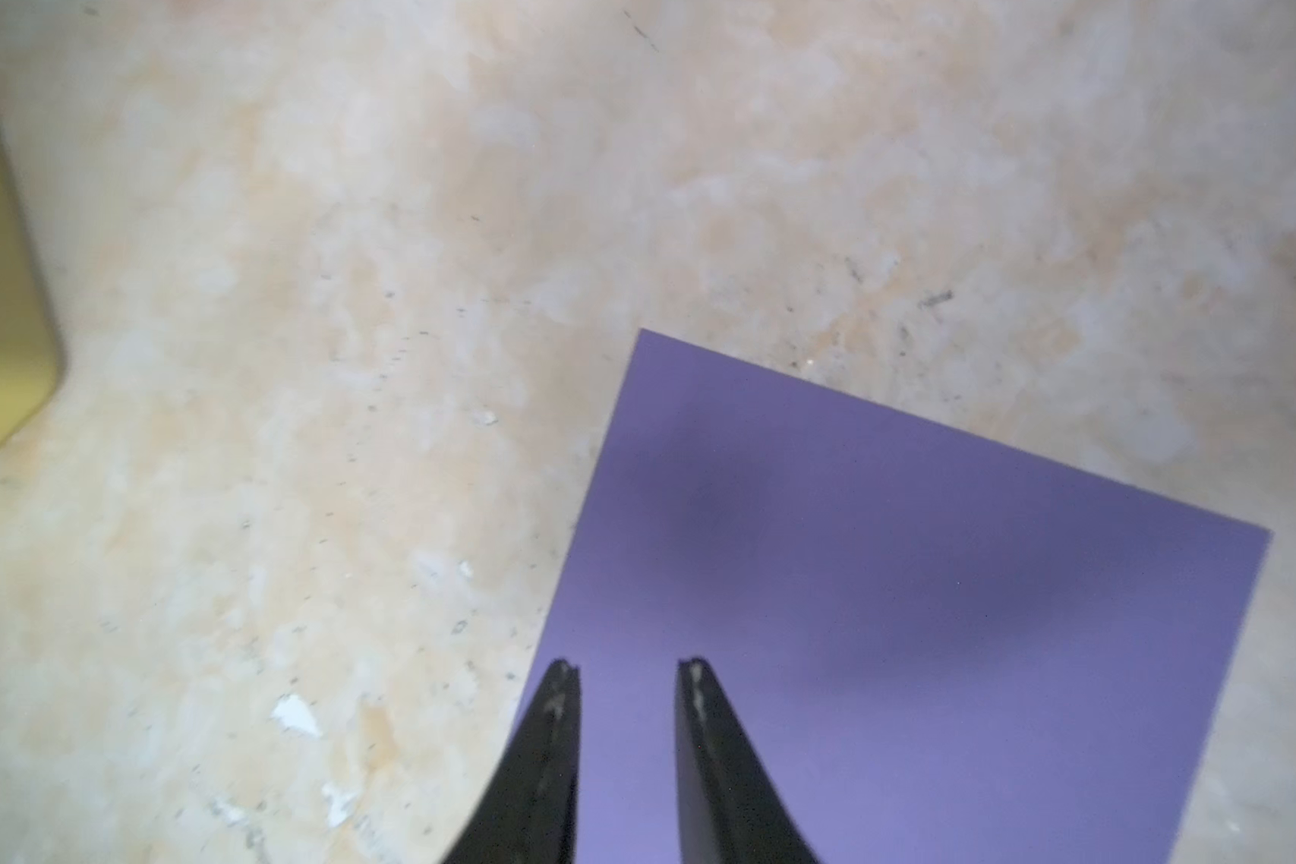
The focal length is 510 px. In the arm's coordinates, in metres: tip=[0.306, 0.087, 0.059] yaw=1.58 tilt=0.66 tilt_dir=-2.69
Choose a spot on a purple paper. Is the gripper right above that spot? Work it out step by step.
Purple paper: pixel (961, 619)
Going straight down, the gripper lands at: (670, 616)
Gap right in the image ≈ 0.069 m
Gap up in the image ≈ 0.005 m
Image right, in the arm's axes = (cos(yaw), sin(yaw)) = (cos(1.58), sin(1.58)) = (-0.009, 1.000)
Image up, in the arm's axes = (-sin(yaw), cos(yaw)) = (-1.000, -0.009)
Move = gap right * image right + gap up * image up = 0.069 * (-0.009, 1.000) + 0.005 * (-1.000, -0.009) = (-0.006, 0.069) m
Goal = tip + move = (0.306, 0.087) + (-0.006, 0.069) = (0.300, 0.156) m
Distance to move = sqrt((-0.006)^2 + 0.069^2) = 0.069 m
Lined up (within 0.02 m)? 0.069 >= 0.02, so no
